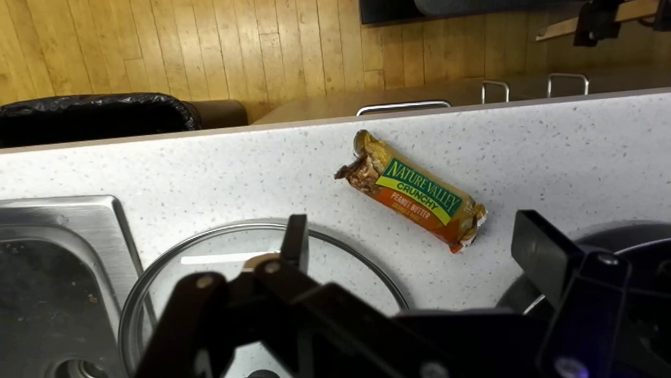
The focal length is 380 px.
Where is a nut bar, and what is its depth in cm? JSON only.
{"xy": [383, 175], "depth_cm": 28.9}
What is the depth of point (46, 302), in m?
0.514
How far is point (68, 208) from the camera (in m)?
0.329
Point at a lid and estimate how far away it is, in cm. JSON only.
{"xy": [217, 250], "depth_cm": 34.1}
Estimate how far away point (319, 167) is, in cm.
31.7
